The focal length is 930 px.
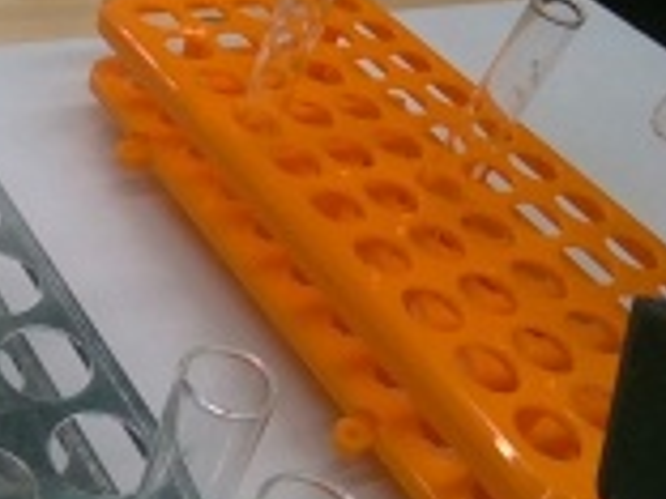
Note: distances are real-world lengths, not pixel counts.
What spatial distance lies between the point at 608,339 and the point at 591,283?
0.02 metres

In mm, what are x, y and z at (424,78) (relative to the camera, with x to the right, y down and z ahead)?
(32, -63, 371)

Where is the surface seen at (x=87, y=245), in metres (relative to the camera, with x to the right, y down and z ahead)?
(-0.084, -0.002, 0.310)

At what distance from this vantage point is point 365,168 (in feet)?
1.05

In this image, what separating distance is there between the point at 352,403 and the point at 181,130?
12.0 centimetres

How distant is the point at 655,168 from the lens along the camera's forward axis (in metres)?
0.49

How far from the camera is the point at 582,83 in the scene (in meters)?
0.54

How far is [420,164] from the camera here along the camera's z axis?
324 millimetres

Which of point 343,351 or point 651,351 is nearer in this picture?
point 651,351

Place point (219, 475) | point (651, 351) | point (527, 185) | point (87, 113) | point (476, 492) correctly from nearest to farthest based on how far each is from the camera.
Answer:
1. point (651, 351)
2. point (219, 475)
3. point (476, 492)
4. point (527, 185)
5. point (87, 113)

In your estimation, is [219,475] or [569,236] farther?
[569,236]

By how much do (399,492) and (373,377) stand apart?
0.114 ft

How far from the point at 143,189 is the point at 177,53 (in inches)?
2.05

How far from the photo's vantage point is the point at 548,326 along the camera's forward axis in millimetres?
281

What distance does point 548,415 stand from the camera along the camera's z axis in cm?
25.5

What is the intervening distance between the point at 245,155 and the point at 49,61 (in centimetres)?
14.0

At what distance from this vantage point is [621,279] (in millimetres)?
312

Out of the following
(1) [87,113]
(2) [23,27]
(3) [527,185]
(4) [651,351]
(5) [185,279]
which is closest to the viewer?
(4) [651,351]

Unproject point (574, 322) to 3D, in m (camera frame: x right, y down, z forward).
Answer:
(0.067, 0.022, 0.289)

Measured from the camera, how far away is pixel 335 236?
278 millimetres

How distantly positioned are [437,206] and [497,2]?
1.020ft

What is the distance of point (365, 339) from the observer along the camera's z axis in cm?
26.5
